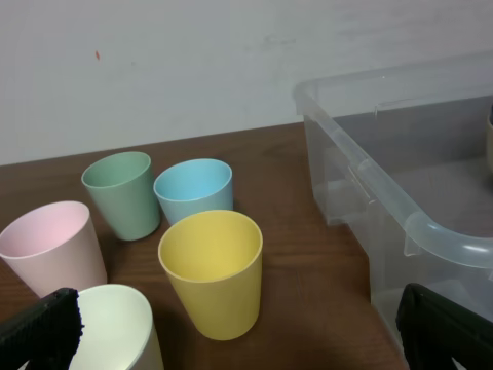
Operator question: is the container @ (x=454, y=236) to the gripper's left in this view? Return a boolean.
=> False
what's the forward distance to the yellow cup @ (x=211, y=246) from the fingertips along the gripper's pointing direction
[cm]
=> Around 16.2 cm.
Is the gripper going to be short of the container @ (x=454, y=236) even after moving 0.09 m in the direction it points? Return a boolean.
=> False
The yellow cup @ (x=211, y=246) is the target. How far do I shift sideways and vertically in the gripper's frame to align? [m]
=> Left 0.018 m, down 0.099 m.
